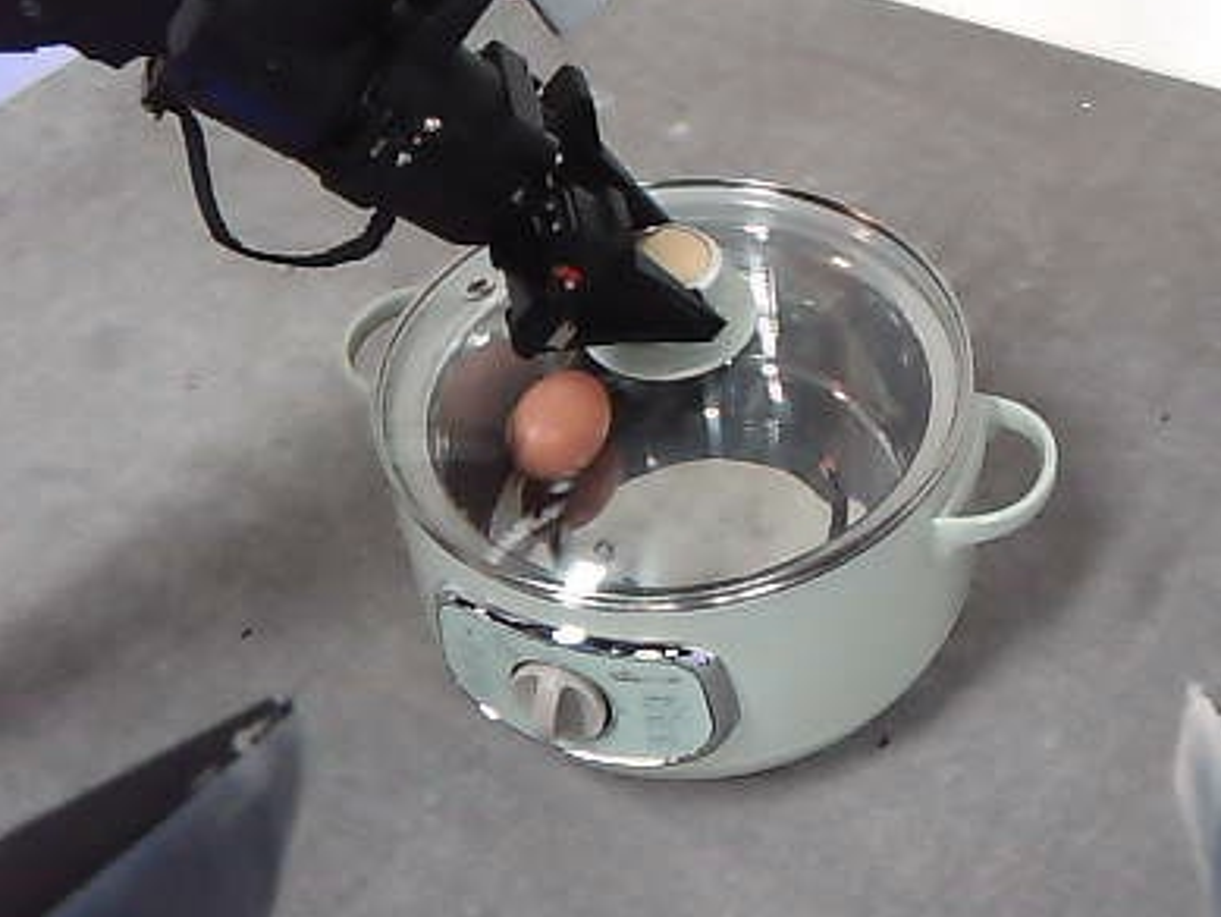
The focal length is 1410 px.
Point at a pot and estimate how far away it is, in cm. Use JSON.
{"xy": [704, 607], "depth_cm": 48.8}
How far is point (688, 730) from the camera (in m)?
0.523
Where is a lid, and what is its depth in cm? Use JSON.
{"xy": [748, 475], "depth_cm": 65.9}
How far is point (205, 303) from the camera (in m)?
0.808
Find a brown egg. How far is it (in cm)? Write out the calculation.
Location: (560, 422)
Edges: (558, 372), (558, 478)
Apparent size = 478 − 372 = 106 px
True size ≈ 4.7 cm
Distance from the camera = focal length × true size / apparent size = 1410 × 4.7 / 106 = 62.5 cm
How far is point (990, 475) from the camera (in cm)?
64.5
